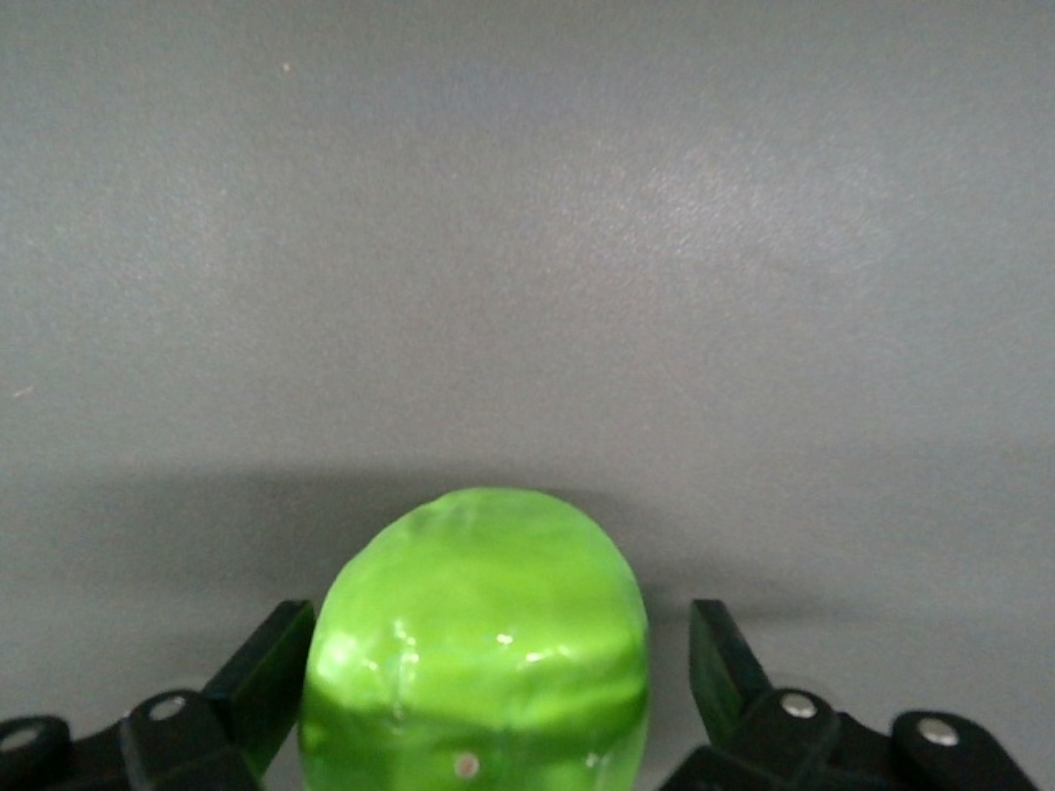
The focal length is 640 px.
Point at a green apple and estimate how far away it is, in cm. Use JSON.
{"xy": [478, 659], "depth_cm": 10.7}
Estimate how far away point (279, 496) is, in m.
0.17
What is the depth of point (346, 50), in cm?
16.7
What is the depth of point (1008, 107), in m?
0.17
